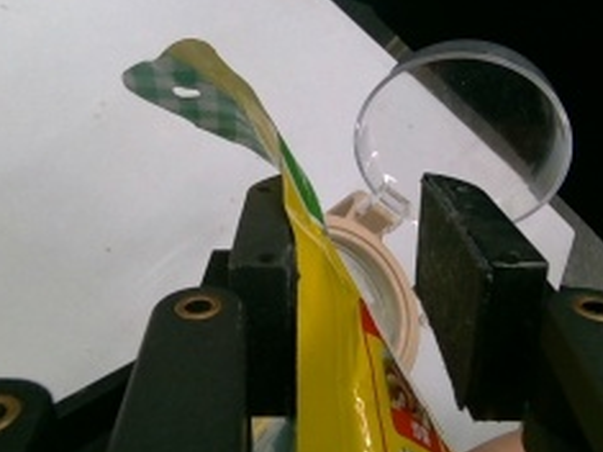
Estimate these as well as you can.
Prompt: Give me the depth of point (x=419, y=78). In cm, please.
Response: 20.3 cm.

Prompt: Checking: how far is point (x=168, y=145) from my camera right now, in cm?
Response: 32.3 cm.

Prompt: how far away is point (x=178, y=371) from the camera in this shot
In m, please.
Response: 0.063 m.

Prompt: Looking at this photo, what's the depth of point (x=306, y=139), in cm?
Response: 37.6 cm.

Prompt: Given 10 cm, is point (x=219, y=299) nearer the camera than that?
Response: Yes.

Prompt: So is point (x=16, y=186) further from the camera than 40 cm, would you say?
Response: No.

